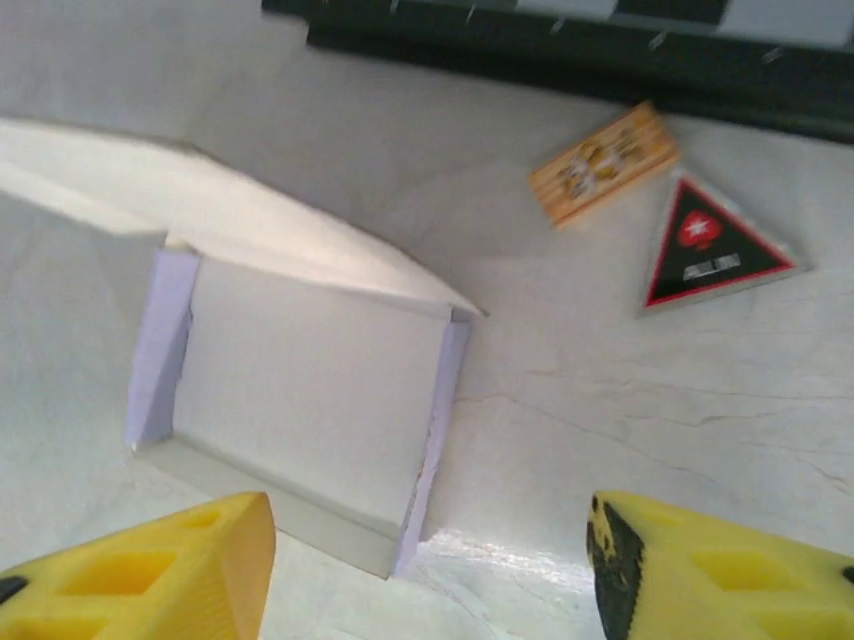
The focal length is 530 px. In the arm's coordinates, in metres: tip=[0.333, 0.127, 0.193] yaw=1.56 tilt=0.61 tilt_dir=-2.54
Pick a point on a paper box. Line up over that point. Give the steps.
Paper box: at (298, 359)
Where the gripper would land: (564, 403)
Offset right in the image ≈ -0.157 m
Offset up in the image ≈ 0.020 m
Image right, in the arm's axes = (cos(yaw), sin(yaw)) = (cos(1.56), sin(1.56)) = (0.011, 1.000)
Image up, in the arm's axes = (-sin(yaw), cos(yaw)) = (-1.000, 0.011)
Move = offset right * image right + offset up * image up = -0.157 * (0.011, 1.000) + 0.020 * (-1.000, 0.011) = (-0.022, -0.157) m
New position = tip + move = (0.333, 0.127) + (-0.022, -0.157) = (0.311, -0.030) m
Distance to move = sqrt((-0.022)^2 + (-0.157)^2) = 0.159 m
Lined up to begin with (within 0.02 m)? 0.159 >= 0.02, so no
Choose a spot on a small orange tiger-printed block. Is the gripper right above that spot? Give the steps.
Small orange tiger-printed block: at (627, 152)
Where the gripper would land: (564, 403)
Offset right in the image ≈ 0.033 m
Offset up in the image ≈ 0.112 m
Image right, in the arm's axes = (cos(yaw), sin(yaw)) = (cos(1.56), sin(1.56)) = (0.011, 1.000)
Image up, in the arm's axes = (-sin(yaw), cos(yaw)) = (-1.000, 0.011)
Move = offset right * image right + offset up * image up = 0.033 * (0.011, 1.000) + 0.112 * (-1.000, 0.011) = (-0.112, 0.034) m
New position = tip + move = (0.333, 0.127) + (-0.112, 0.034) = (0.221, 0.161) m
Distance to move = sqrt((-0.112)^2 + 0.034^2) = 0.117 m
Lined up (within 0.02 m)? 0.117 >= 0.02, so no
